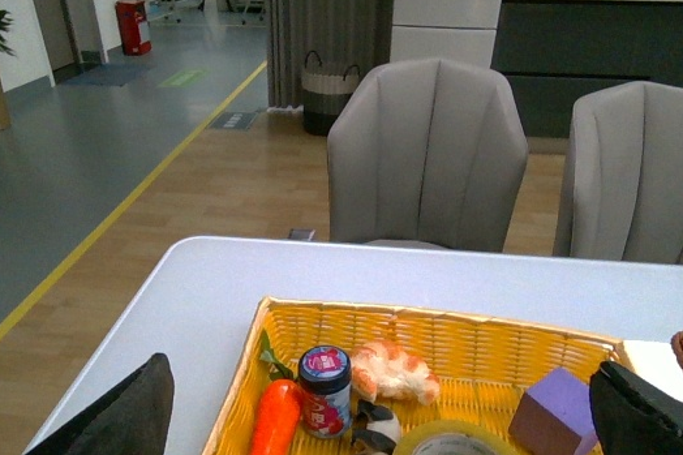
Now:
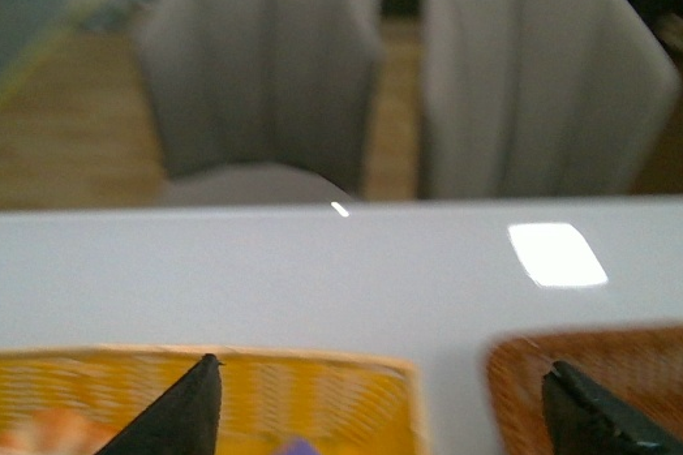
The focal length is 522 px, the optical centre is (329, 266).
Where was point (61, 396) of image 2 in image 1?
[377, 339]
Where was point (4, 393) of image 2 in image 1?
[340, 334]
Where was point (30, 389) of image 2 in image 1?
[357, 333]
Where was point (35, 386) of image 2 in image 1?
[361, 331]
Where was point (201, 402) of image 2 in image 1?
on the gripper
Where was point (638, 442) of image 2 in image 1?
on the gripper
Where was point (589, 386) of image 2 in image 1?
on the gripper
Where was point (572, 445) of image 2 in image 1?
on the gripper
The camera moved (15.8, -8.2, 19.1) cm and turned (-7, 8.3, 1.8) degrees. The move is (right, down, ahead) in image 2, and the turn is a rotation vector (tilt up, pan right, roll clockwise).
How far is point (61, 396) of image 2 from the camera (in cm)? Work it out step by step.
In image 1: (377, 339)
Lens distortion: small
With the camera's turn undone = (377, 339) rotated by (7, -8.3, -1.8) degrees = (302, 274)
Shift in x = 302 - 61 = 241 px
Pixels from centre = 302 - 329 = -27 px
Depth = (focal length * move right - pixels from centre * move ahead) / shift = (522 * 15.8 - (-27) * 19.1) / 241 = (8247.6 - (-515.7)) / 241 = 8763.3 / 241 = 36.4 cm
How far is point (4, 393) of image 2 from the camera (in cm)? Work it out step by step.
In image 1: (340, 334)
Lens distortion: small
With the camera's turn undone = (340, 334) rotated by (7, -8.3, -1.8) degrees = (265, 271)
Shift in x = 265 - 4 = 261 px
Pixels from centre = 265 - 329 = -64 px
Depth = (focal length * move right - pixels from centre * move ahead) / shift = (522 * 15.8 - (-64) * 19.1) / 261 = (8247.6 - (-1222.4)) / 261 = 9470 / 261 = 36.3 cm
